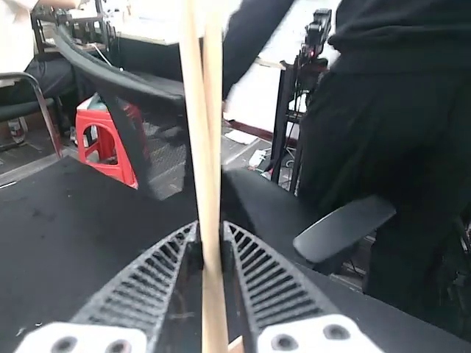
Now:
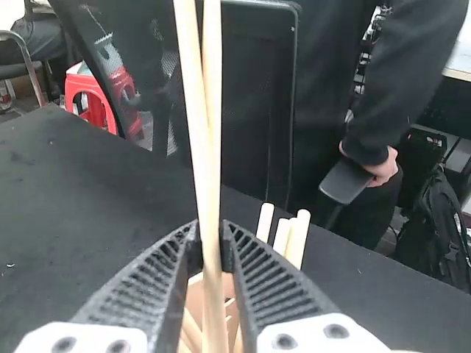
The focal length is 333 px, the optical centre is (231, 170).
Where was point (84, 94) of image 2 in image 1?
[93, 126]
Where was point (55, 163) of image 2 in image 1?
[72, 217]
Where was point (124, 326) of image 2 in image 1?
on the gripper
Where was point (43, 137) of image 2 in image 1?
[60, 190]
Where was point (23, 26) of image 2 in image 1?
[36, 67]
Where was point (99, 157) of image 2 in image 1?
[111, 208]
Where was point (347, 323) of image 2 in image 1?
on the gripper
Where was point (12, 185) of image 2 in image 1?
[34, 241]
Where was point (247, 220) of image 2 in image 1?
hidden
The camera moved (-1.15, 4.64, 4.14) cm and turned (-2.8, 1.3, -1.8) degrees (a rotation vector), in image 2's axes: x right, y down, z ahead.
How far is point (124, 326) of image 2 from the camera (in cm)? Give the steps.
Same point in image 1: it moves with the camera, so can't triangulate
Depth by eye ≈ 7.8 cm
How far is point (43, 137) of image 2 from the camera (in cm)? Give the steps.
Same point in image 1: (60, 190)
Lens distortion: small
Without the rotation = (60, 190) rotated by (2.8, -1.3, 1.8) degrees = (50, 168)
Shift in y = 168 - 137 = 31 px
Pixels from centre = 168 - 170 = -2 px
Depth = (focal length · move down - pixels from centre · move ahead) / shift = (333 · 4.64 - (-2) · 4.14) / 31 = (1545.12 - (-8.28)) / 31 = 1553.4 / 31 = 50.1 cm
